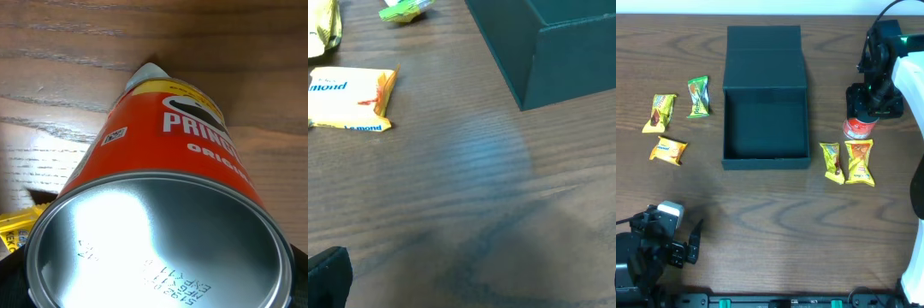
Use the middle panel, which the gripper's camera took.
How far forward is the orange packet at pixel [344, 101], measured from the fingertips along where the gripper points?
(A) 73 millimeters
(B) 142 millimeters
B
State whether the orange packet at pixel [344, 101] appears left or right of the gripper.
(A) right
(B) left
B
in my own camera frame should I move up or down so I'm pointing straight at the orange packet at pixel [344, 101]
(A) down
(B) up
B
